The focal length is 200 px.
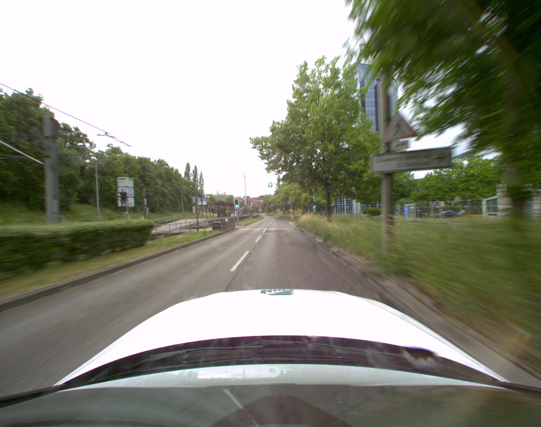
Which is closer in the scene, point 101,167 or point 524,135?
point 524,135

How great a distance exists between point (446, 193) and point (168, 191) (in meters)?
72.8

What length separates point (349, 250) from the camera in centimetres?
649

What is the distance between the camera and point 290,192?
132 feet

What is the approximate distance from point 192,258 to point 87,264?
2968mm

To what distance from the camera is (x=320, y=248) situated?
29.2 feet

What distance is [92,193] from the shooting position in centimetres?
3872

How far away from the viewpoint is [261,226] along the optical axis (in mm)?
27238

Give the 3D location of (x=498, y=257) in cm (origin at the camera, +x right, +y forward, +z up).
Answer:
(300, 270, -60)

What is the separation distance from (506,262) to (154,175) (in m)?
67.0

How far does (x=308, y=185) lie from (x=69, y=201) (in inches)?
1453

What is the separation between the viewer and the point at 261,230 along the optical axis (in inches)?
773

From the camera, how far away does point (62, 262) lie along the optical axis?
273 inches

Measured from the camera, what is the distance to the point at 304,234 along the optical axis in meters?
15.1

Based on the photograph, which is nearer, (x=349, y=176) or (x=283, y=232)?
(x=349, y=176)

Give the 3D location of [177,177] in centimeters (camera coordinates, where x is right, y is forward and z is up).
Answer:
(-3655, 7607, 1276)

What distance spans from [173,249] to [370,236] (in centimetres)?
795

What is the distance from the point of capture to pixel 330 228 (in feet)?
31.3

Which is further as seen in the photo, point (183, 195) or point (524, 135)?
point (183, 195)

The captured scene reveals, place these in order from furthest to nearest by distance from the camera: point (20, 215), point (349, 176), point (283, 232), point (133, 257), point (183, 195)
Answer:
point (183, 195) → point (20, 215) → point (283, 232) → point (349, 176) → point (133, 257)

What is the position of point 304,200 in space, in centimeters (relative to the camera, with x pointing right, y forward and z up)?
(537, 3583, 213)

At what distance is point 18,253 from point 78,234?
1.40m

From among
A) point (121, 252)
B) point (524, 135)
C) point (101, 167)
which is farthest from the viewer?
point (101, 167)
